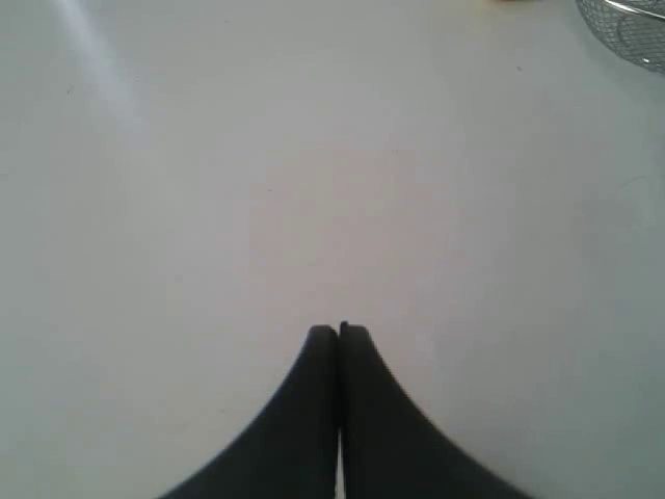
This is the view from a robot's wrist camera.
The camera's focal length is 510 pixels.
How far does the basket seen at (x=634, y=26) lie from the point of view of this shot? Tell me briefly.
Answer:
Maybe 34.9 centimeters.
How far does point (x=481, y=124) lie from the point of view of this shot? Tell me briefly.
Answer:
Maybe 33.8 centimeters.
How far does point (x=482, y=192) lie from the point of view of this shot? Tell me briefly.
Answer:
Maybe 29.6 centimeters.
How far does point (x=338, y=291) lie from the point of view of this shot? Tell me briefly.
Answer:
Maybe 26.1 centimeters.
